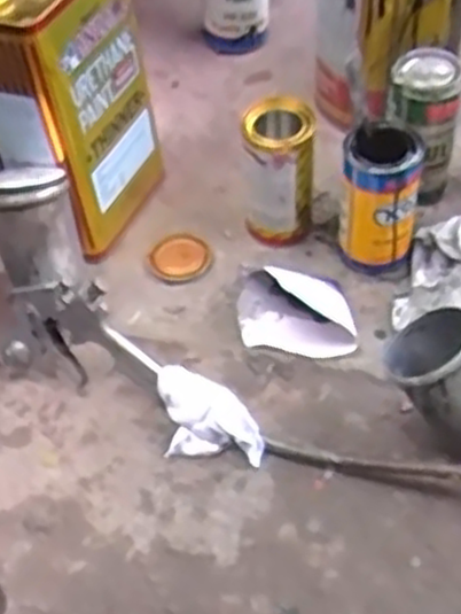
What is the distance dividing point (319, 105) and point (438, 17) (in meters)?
0.179

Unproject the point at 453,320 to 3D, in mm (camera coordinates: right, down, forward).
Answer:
(180, 11, 678)

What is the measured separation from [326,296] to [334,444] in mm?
159

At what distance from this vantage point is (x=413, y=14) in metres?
0.883

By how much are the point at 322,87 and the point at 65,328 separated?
43.1cm

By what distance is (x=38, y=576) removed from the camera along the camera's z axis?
69.2cm

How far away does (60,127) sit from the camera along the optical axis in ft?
2.651

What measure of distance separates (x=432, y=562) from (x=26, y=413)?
0.401 meters

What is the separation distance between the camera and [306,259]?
881 millimetres

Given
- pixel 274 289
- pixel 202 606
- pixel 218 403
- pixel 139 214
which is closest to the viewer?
pixel 202 606

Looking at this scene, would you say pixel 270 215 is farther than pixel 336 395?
Yes

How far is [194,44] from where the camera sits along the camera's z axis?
1151mm

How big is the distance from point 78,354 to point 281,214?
0.244m

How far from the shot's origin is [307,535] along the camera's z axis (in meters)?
0.693

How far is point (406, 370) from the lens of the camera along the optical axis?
69.8cm

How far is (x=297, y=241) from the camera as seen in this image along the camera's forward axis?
0.891m

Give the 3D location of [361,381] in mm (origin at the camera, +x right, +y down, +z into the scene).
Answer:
(123, 69, 779)

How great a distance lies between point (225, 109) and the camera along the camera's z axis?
1.057m

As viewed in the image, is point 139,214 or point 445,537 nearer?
point 445,537

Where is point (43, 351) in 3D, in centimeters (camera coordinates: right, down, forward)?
(-17.4, 4.3, 79.4)

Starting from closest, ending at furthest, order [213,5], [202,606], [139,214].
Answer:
1. [202,606]
2. [139,214]
3. [213,5]

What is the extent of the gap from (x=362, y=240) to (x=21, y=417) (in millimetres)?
372

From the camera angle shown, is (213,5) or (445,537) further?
(213,5)
